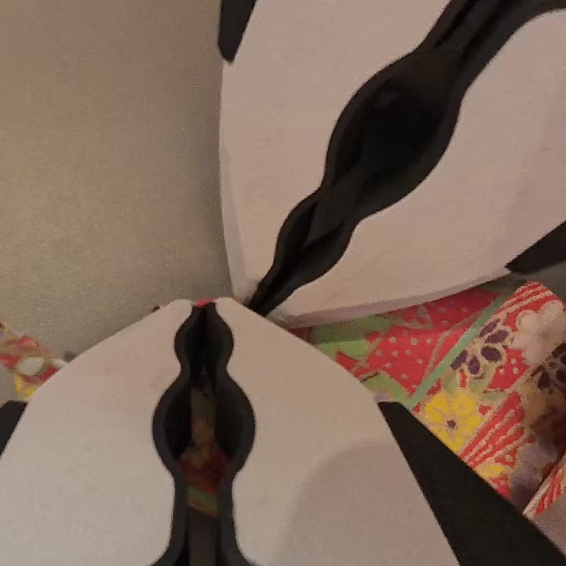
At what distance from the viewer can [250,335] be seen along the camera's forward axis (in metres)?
0.111

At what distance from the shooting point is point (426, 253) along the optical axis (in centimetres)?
10.9

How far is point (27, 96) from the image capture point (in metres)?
0.149

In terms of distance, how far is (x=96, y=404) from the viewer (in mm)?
89

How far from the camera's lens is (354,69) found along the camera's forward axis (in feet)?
0.325

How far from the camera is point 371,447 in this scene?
8.6 cm

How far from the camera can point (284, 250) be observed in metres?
0.122

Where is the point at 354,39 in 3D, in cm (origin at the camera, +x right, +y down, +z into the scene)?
(1.0, -3.6, 9.7)

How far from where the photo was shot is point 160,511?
0.236 ft

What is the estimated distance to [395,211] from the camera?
106 mm
